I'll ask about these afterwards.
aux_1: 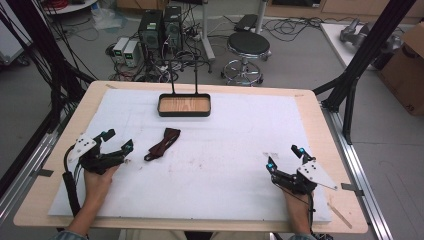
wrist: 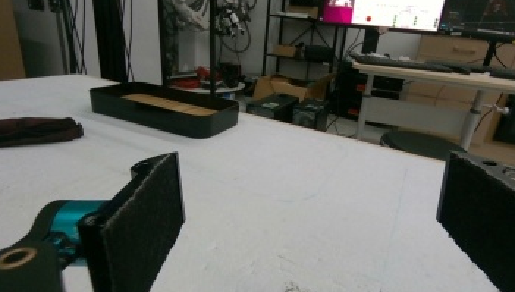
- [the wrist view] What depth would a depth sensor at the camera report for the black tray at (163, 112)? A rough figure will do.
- 40 centimeters
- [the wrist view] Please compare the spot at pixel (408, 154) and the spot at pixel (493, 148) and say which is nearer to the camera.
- The spot at pixel (408, 154)
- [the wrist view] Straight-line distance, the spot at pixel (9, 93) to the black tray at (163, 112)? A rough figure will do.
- 30 centimeters
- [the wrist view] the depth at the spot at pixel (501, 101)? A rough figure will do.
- 210 centimeters
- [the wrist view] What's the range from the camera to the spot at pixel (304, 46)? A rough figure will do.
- 291 centimeters
